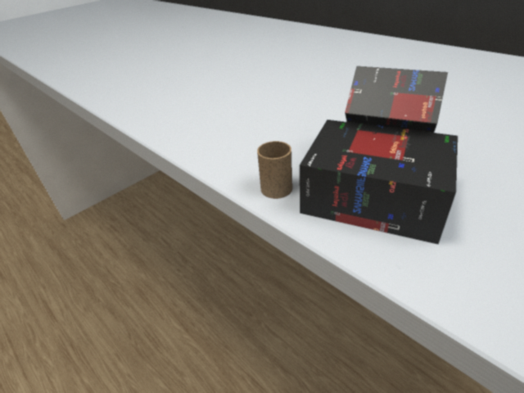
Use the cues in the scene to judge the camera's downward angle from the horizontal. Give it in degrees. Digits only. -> 39
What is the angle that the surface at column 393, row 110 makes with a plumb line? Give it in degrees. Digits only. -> 52
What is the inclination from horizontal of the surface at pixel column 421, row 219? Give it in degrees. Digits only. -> 90
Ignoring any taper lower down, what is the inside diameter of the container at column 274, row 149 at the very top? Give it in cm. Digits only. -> 2.9
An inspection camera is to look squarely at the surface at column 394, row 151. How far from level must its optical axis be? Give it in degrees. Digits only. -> 90
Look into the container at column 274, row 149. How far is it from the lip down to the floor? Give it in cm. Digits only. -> 4.1
